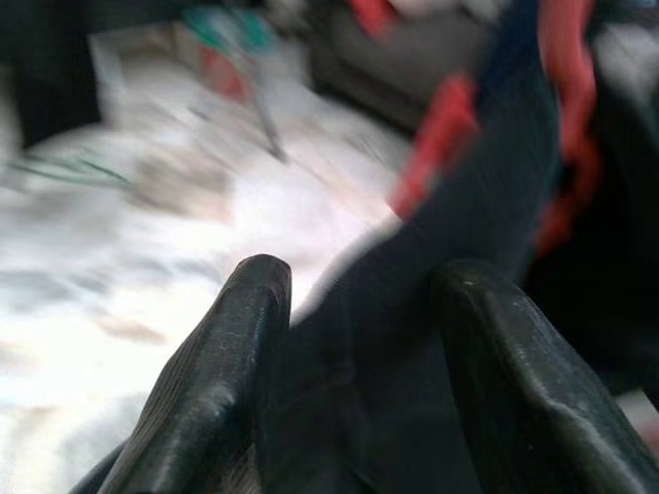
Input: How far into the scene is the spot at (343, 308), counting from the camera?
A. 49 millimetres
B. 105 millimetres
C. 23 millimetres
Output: B.
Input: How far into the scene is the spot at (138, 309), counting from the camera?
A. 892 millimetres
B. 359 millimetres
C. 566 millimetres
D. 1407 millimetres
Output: A.
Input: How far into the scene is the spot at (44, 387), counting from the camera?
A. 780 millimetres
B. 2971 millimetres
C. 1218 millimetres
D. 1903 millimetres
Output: A.
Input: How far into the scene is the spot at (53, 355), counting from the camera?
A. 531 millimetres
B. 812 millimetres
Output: B.
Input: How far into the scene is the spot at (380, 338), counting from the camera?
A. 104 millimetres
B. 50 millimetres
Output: A.
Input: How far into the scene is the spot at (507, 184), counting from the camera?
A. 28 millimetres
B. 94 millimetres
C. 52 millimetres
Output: B.
